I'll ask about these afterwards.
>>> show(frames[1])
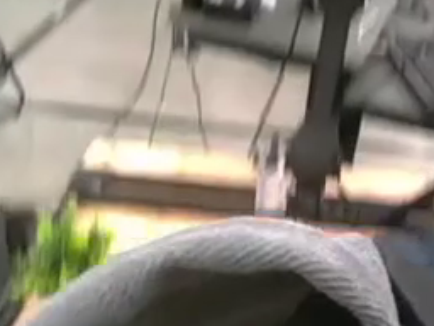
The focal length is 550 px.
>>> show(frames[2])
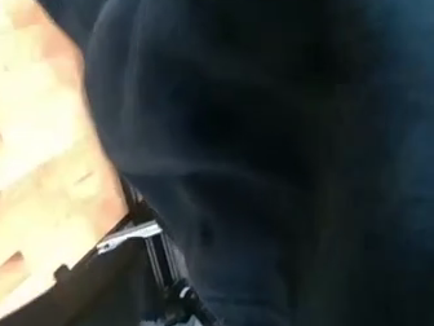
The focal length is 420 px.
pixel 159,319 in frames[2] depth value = 92 cm.
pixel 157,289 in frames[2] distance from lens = 90 cm.
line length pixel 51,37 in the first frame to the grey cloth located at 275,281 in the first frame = 381 cm.
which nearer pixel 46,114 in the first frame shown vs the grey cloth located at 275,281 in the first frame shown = The grey cloth located at 275,281 in the first frame shown.
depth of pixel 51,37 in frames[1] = 366 cm.
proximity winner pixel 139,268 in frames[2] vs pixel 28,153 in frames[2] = Pixel 139,268 in frames[2].
